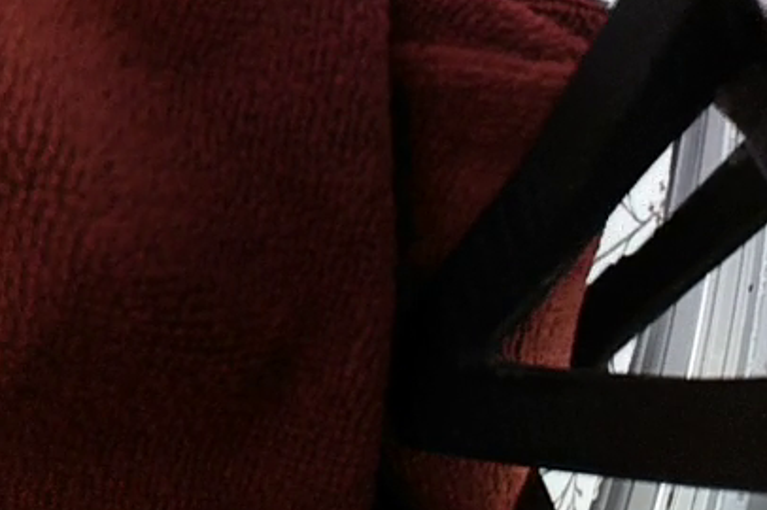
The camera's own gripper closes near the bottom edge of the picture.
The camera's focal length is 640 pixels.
Question: How far is the towel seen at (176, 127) from where the picture was taken? Tell me briefly.
Answer: Looks like 5.9cm.

Question: How far does the towel sit to either side of the jaws? Tell me briefly.
Answer: Close to 2.9cm left.

Question: For alignment with the towel, how much vertical motion in the tool frame does the gripper need? Tell me briefly.
Answer: Roughly 6.5cm up.

